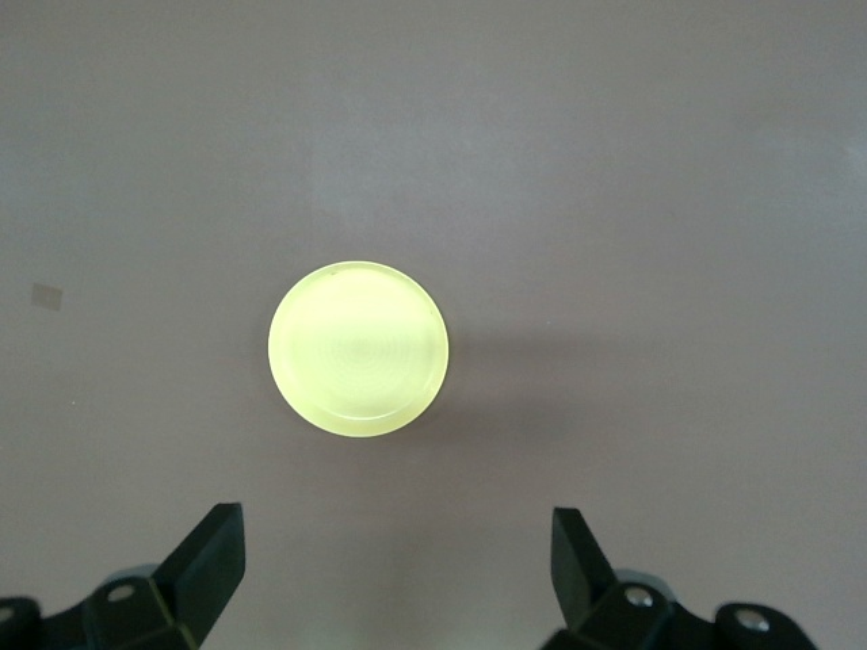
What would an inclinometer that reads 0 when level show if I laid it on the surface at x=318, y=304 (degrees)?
About 4°

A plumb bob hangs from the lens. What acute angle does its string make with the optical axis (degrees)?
About 8°

